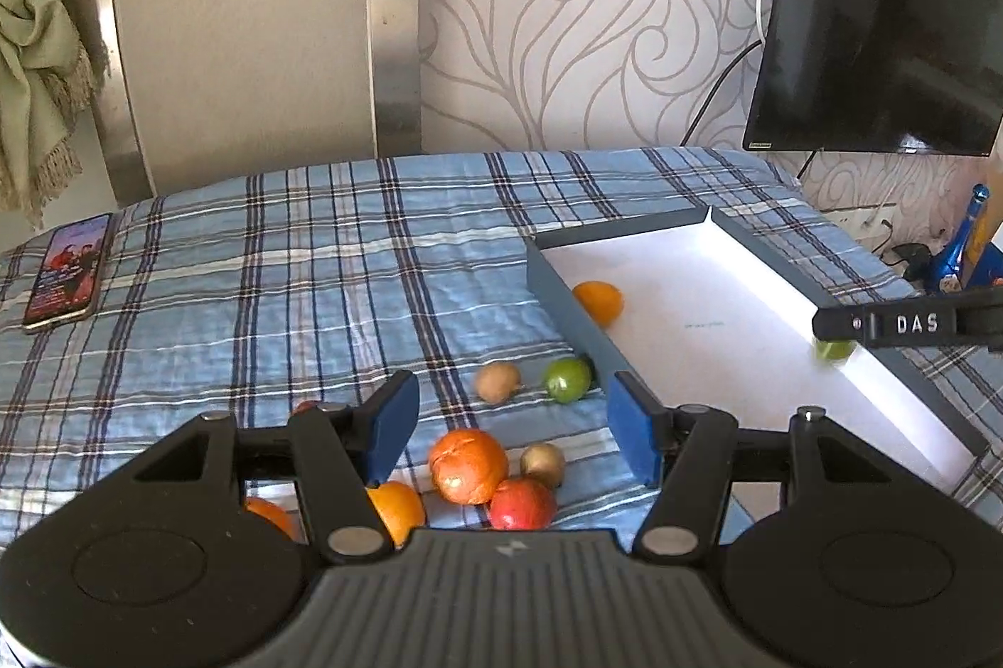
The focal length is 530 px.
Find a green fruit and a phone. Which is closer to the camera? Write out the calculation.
Green fruit: pixel (567, 379), depth ≈ 29.5 cm
Phone: pixel (68, 272), depth ≈ 35.1 cm
Depths: 29.5 < 35.1
Answer: green fruit
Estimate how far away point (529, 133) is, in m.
0.695
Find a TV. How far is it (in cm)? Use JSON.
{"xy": [886, 13], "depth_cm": 62.1}
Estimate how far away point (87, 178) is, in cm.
47.7
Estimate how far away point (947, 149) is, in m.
0.863
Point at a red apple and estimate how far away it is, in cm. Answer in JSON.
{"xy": [523, 504], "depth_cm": 21.8}
